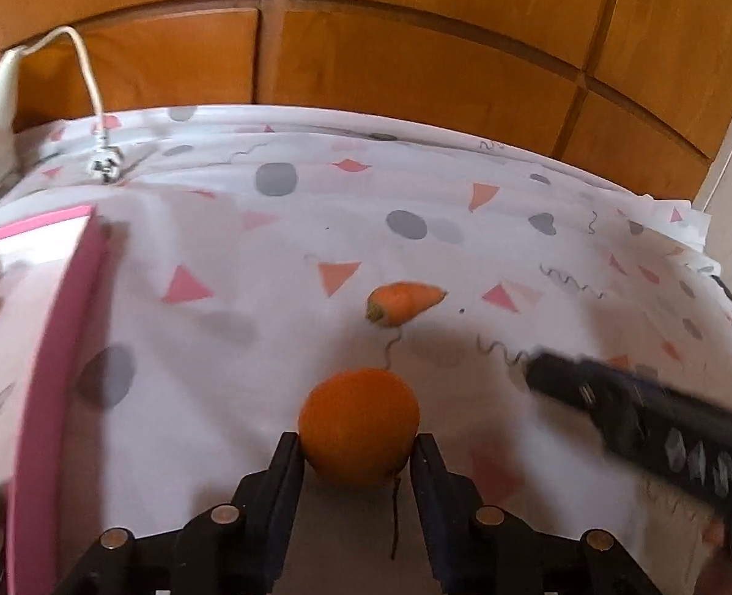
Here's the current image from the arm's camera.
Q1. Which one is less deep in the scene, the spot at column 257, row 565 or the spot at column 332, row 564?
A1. The spot at column 257, row 565

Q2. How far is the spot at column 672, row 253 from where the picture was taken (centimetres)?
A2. About 36.3 centimeters

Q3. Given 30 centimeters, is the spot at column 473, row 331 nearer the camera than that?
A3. Yes

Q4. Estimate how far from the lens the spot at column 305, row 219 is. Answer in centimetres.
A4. About 24.7 centimeters

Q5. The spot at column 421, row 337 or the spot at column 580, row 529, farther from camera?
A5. The spot at column 421, row 337

